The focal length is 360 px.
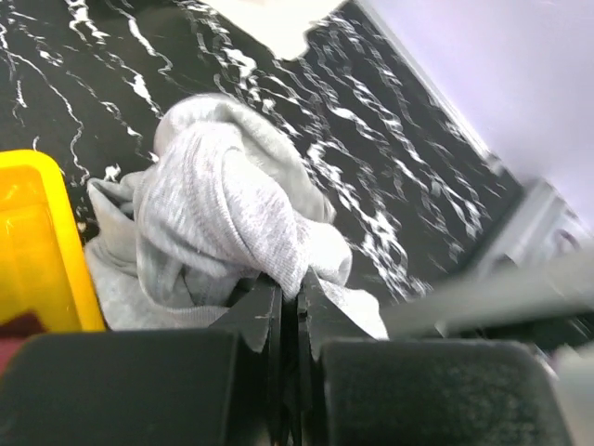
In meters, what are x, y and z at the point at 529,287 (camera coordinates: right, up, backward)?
(0.102, -0.027, -0.159)

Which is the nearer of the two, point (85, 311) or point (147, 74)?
point (85, 311)

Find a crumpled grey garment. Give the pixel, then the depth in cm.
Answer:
(223, 195), 10.7 cm

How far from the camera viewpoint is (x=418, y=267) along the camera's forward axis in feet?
1.400

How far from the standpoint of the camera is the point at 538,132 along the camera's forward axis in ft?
1.896

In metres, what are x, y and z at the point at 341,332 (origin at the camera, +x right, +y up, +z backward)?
(0.009, -0.023, -0.080)

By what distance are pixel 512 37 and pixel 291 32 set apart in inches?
13.26

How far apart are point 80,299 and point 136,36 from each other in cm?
29.5

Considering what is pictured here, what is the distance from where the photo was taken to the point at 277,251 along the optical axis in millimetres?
101

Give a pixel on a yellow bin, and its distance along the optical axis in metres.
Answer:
(37, 242), 0.275 metres

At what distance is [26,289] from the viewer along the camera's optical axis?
26.2 centimetres

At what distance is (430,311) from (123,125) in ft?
1.020

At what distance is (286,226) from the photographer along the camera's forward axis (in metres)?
0.104

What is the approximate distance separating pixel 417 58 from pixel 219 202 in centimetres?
66.1

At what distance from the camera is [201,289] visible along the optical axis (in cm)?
13.2

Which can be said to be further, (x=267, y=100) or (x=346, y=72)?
(x=346, y=72)

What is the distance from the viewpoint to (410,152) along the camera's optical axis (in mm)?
491

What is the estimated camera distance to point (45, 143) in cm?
30.7

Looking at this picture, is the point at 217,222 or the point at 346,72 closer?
the point at 217,222
